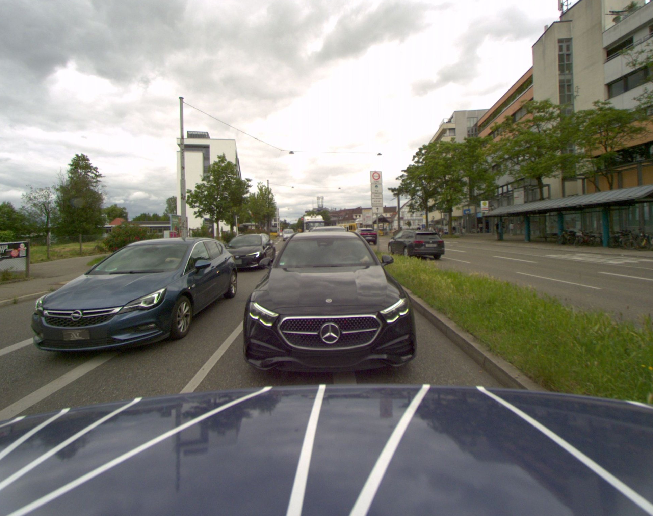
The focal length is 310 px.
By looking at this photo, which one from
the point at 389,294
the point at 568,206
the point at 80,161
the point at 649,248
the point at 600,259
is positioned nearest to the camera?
the point at 389,294

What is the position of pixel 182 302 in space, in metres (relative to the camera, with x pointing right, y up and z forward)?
(-2.11, -0.64, 4.56)

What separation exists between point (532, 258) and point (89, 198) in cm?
5617

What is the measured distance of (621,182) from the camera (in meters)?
27.5

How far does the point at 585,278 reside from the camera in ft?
34.0

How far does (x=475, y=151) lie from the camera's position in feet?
117

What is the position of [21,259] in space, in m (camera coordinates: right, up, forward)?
(-9.96, -0.03, 9.95)

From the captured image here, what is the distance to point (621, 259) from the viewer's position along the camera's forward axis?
51.6 feet

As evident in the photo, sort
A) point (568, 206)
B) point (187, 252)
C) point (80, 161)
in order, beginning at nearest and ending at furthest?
point (187, 252) → point (568, 206) → point (80, 161)

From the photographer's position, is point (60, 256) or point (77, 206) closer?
point (60, 256)

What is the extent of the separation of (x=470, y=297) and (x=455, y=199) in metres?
34.9

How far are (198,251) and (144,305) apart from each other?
190cm

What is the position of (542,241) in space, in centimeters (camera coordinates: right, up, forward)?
(1895, 155, 2719)

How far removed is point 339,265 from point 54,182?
185 ft

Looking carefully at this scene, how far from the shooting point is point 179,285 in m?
4.80

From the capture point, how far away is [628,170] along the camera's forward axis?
2676 centimetres

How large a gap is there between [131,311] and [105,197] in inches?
2459

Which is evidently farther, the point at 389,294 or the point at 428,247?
the point at 428,247

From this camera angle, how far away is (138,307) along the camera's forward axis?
3905 mm

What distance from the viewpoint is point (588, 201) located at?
19908 millimetres

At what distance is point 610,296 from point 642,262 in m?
10.2

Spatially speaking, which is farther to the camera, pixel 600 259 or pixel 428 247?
pixel 600 259

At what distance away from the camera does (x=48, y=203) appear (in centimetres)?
4293
